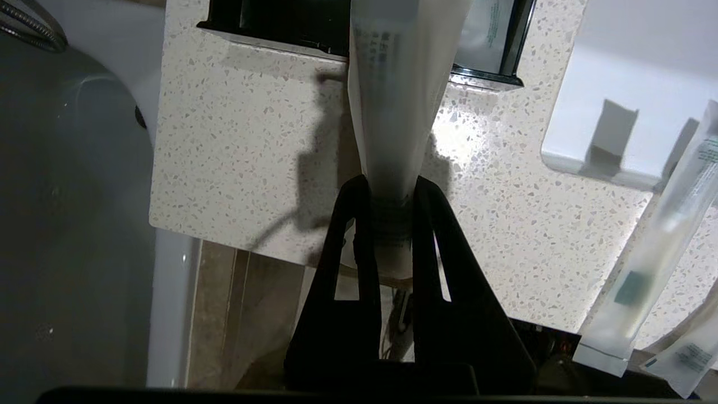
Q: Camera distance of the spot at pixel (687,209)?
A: roughly 28.5 centimetres
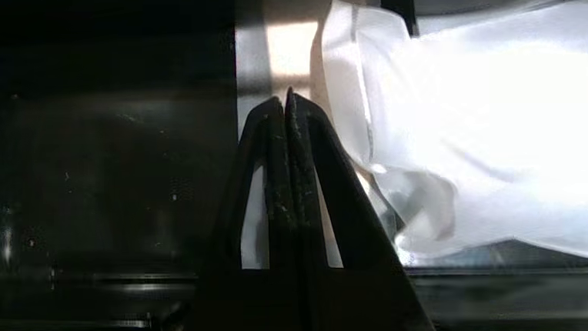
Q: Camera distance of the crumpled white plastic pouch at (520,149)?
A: roughly 12.7 centimetres
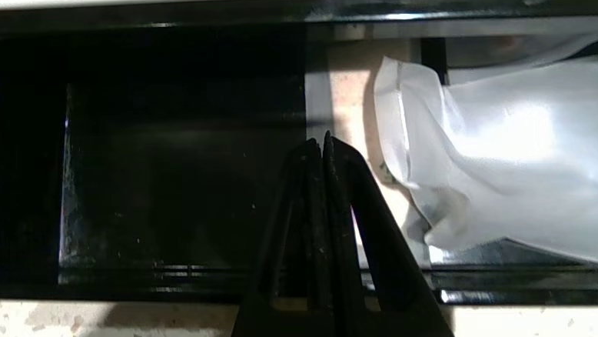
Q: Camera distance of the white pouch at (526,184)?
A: roughly 15.1 centimetres
